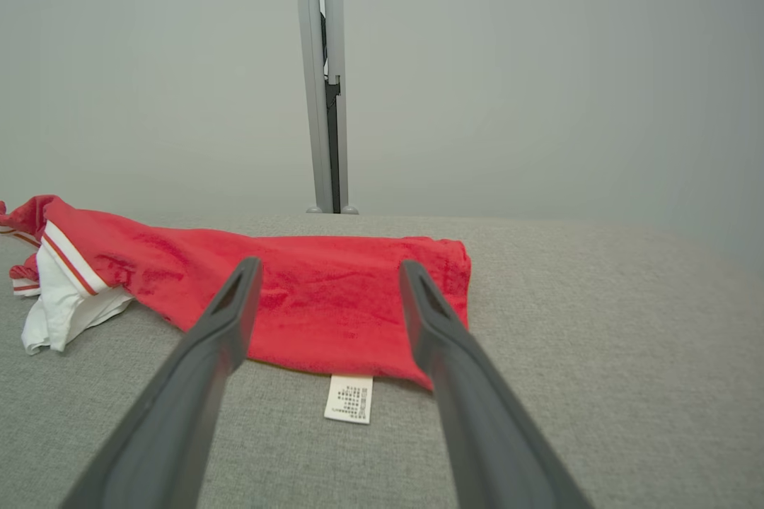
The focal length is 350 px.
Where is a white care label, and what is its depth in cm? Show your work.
Position in the image: (346, 408)
Endpoints: (346, 420), (350, 375)
Size in pixels = √((350 - 346)² + (420 - 375)²) = 45 px
True size ≈ 2.7 cm
Depth = focal length × true size / size in pixels = 350 × 2.7 / 45 = 21.0 cm
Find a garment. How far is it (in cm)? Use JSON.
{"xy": [107, 260], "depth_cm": 26.2}
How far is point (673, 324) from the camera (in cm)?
24.2
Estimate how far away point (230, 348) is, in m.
0.081
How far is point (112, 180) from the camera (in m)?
0.803
